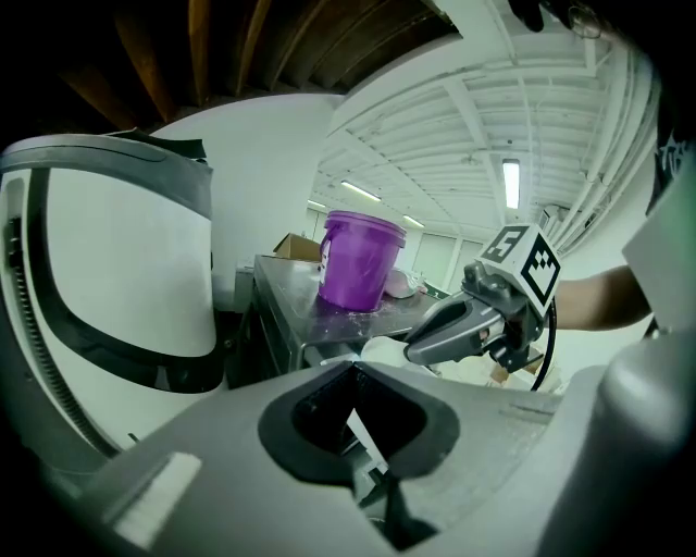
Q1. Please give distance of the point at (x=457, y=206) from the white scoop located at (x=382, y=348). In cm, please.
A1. The distance separating the point at (x=457, y=206) and the white scoop located at (x=382, y=348) is roughly 442.8 centimeters.

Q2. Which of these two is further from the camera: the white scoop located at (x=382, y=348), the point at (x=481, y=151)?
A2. In terms of distance to the camera, between the white scoop located at (x=382, y=348) and the point at (x=481, y=151) the larger belongs to the point at (x=481, y=151).

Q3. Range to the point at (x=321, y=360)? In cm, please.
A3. From where the picture was taken, the point at (x=321, y=360) is about 19.3 centimeters away.

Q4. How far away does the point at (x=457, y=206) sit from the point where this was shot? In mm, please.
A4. The point at (x=457, y=206) has a depth from the camera of 3312 millimeters.

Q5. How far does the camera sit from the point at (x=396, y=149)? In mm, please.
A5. The distance from the camera to the point at (x=396, y=149) is 2148 millimeters.

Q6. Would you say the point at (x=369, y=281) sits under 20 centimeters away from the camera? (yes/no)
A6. no

